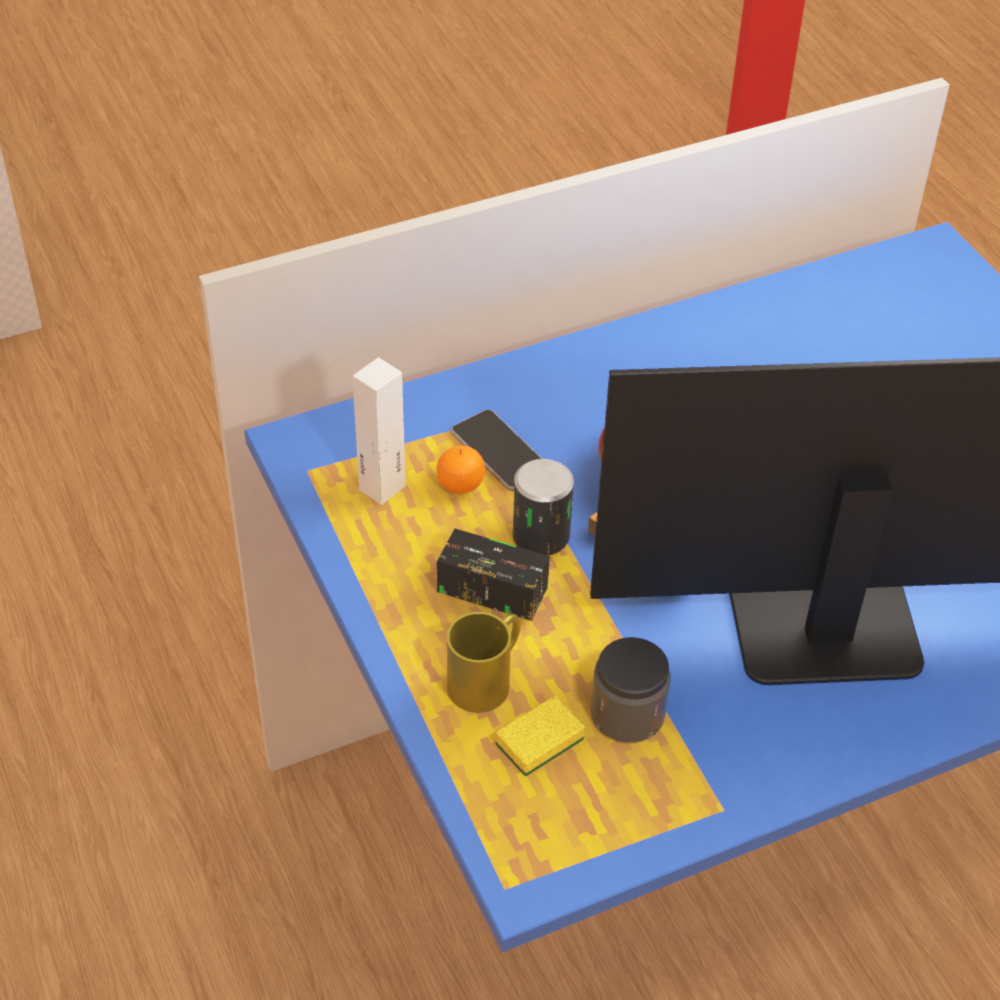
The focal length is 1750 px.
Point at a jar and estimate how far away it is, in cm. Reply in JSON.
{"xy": [630, 690], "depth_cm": 197.5}
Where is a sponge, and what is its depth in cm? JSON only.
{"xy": [540, 735], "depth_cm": 201.8}
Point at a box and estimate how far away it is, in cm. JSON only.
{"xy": [379, 430], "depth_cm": 219.7}
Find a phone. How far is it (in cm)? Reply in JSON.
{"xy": [495, 445], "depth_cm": 236.2}
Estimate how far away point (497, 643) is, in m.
2.076
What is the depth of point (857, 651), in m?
2.131
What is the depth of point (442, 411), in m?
2.418
